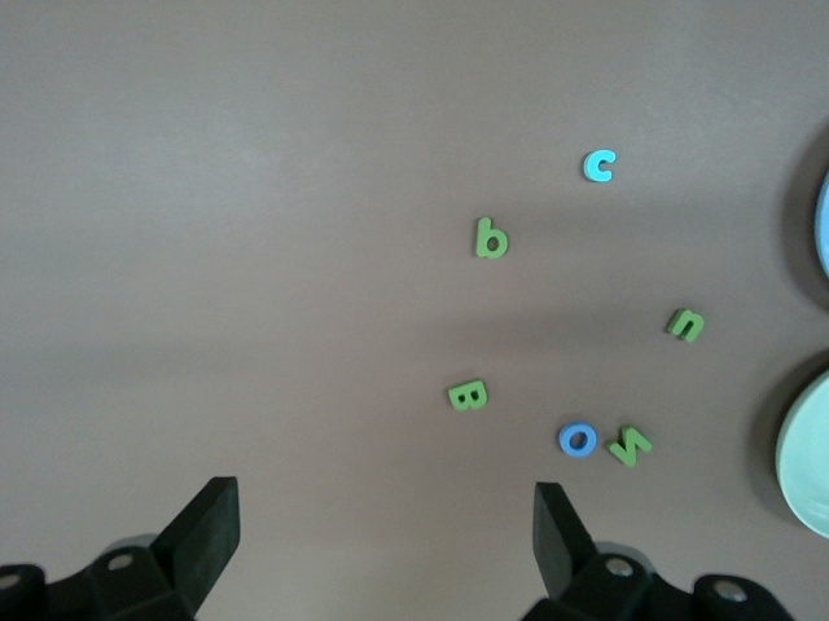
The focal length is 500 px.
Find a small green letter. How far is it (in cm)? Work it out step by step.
Pixel: (468, 395)
Endpoints: (451, 401), (486, 391)
Apparent span = √((486 − 451)² + (401 − 391)²) = 36 px
True span ≈ 3.2 cm
Distance from the camera = focal length × true span / apparent span = 500 × 3.2 / 36 = 44.4 cm
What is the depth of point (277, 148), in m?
0.401
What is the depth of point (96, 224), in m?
0.411
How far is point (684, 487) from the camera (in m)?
0.486
